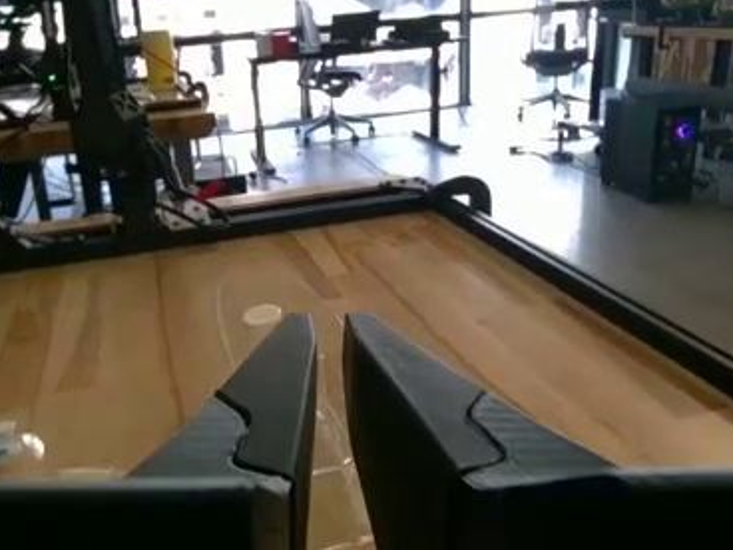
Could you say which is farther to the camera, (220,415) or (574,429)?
(574,429)

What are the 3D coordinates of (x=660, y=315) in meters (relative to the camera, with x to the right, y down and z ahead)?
(0.218, 0.030, 0.524)

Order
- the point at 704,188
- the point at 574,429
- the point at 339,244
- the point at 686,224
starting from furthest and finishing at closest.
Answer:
the point at 704,188 → the point at 686,224 → the point at 339,244 → the point at 574,429

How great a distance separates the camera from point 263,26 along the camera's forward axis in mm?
4087

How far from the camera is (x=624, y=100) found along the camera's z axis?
10.893ft

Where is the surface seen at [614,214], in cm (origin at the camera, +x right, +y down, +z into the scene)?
(113.3, -28.7, 316.8)

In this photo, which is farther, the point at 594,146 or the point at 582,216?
the point at 594,146

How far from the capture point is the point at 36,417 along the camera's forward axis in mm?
436

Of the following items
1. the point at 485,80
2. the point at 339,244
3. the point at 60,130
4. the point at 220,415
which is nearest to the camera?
the point at 220,415

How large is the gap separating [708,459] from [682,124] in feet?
10.326

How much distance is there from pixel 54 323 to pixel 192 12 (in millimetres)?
3858

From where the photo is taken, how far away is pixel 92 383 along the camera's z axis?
0.476 m

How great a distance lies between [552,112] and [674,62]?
123.9 centimetres

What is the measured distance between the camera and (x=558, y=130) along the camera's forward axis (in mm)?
4151

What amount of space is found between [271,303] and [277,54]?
352.1 centimetres

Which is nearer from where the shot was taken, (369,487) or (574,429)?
(369,487)

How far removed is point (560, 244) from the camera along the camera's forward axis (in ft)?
9.304

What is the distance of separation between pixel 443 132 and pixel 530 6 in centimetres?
109.4

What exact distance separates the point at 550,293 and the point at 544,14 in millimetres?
4546

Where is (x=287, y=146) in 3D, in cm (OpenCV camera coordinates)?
(-52.6, -84.8, 421.6)

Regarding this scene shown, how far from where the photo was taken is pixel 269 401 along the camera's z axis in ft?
0.238

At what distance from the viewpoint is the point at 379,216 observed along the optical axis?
814mm

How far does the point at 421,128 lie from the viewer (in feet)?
14.902
